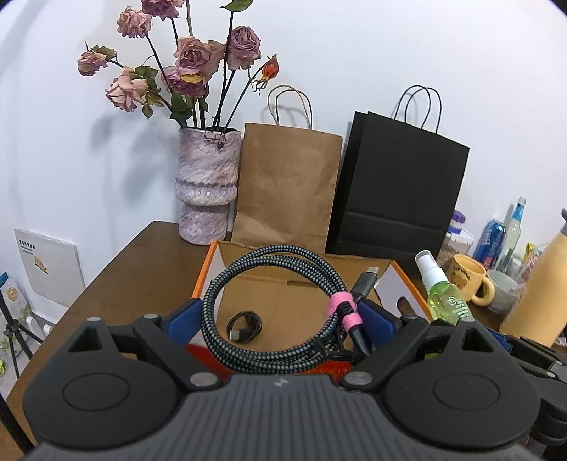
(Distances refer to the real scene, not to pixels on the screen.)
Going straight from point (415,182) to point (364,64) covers 28.7 centimeters.
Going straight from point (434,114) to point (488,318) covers 49.7 centimeters.
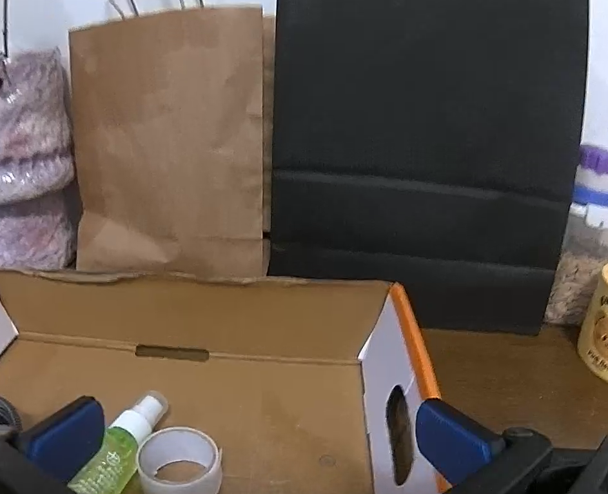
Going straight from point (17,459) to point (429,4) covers 36.9 centimeters.
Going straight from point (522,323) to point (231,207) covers 28.7 centimeters.
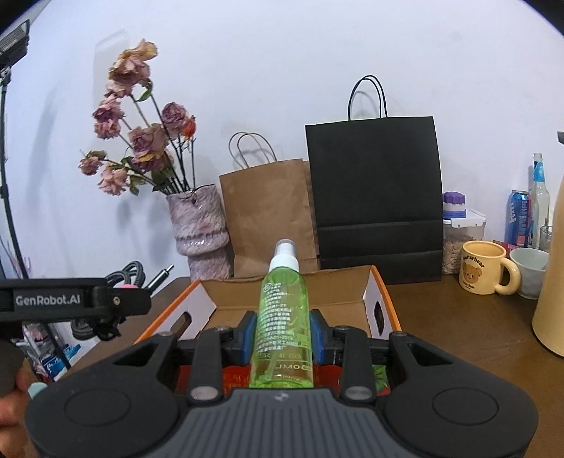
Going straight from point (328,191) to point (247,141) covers 25.1 centimeters.
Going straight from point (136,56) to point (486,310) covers 71.5 centimeters.
